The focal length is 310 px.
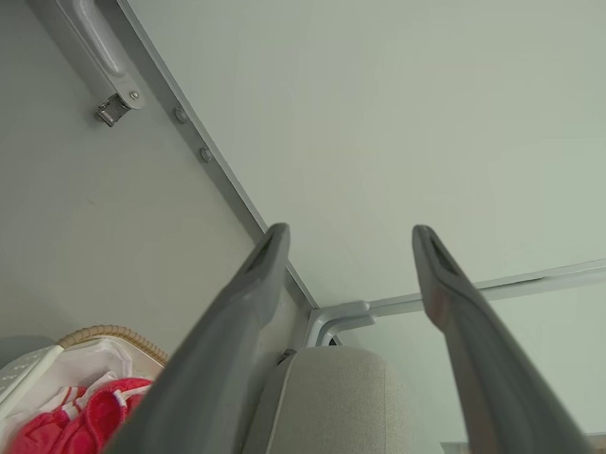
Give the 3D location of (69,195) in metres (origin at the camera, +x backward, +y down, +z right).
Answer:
(-0.472, -0.045, -0.334)

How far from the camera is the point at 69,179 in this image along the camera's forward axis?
18.81 inches

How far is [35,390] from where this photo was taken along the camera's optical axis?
345 mm

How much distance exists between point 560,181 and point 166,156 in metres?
0.79

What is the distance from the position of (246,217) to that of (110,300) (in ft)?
1.26

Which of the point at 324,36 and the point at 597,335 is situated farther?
the point at 597,335

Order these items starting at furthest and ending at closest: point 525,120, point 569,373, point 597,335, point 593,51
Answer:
1. point 569,373
2. point 597,335
3. point 525,120
4. point 593,51

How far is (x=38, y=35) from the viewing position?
47.1 cm

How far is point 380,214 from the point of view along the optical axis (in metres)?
0.70

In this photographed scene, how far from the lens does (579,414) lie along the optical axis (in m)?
0.95

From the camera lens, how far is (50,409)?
34.9 cm

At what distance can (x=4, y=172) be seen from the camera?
0.41 meters

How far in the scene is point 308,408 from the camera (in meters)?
0.58

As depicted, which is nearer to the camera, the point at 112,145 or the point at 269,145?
the point at 112,145

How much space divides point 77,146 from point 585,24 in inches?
31.12

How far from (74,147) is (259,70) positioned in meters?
0.32

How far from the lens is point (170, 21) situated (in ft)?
1.83

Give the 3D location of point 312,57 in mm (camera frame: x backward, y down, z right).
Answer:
(-534, -301, 16)

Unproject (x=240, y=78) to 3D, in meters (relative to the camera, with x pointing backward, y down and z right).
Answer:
(-0.590, -0.282, -0.117)

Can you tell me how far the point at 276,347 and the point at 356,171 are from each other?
19.19 inches

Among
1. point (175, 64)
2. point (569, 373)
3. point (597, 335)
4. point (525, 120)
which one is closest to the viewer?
point (525, 120)

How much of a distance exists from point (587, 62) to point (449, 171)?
279 millimetres

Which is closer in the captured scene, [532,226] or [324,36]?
[324,36]
